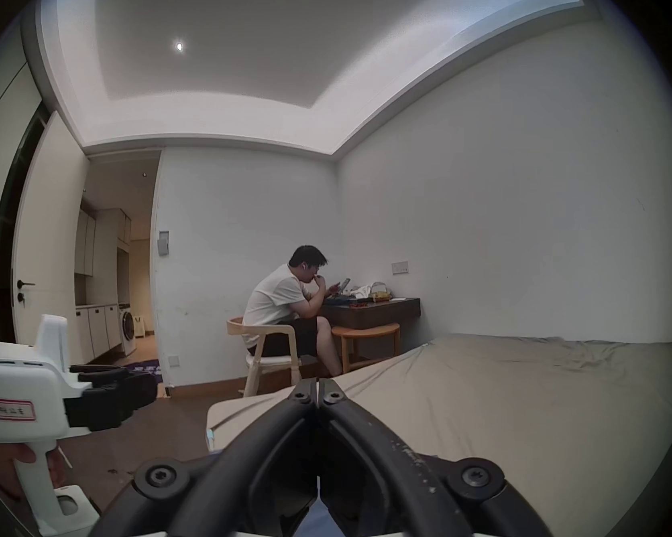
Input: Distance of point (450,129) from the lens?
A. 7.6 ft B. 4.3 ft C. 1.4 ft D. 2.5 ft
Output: B. 4.3 ft
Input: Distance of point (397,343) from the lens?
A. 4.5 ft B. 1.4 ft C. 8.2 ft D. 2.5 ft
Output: A. 4.5 ft
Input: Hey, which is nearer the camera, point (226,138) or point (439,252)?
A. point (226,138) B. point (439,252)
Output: B. point (439,252)
